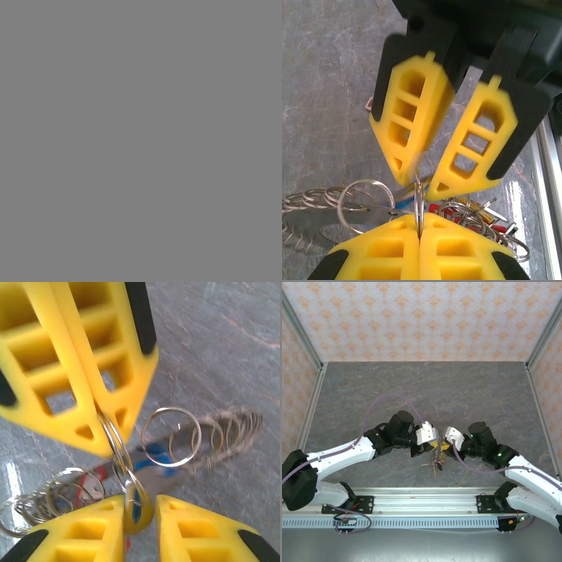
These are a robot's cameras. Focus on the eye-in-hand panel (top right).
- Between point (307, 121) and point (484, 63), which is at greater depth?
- point (307, 121)
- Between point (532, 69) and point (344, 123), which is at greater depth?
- point (344, 123)
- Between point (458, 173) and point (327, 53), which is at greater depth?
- point (327, 53)
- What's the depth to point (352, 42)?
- 40.0 cm
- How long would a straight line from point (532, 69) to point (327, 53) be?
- 38.6 cm
